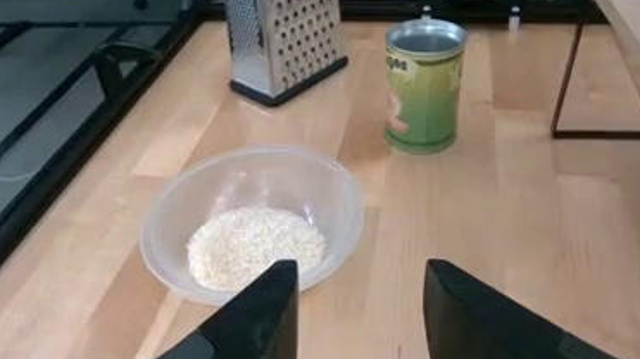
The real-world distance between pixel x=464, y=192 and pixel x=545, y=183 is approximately 7 centimeters.
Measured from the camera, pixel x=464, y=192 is 46 centimeters away.
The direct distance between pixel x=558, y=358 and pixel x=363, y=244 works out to 36 centimeters.
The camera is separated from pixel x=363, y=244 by 43 centimeters.
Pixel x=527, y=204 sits 45 centimeters from the camera.
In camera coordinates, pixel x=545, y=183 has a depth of 46 centimeters.
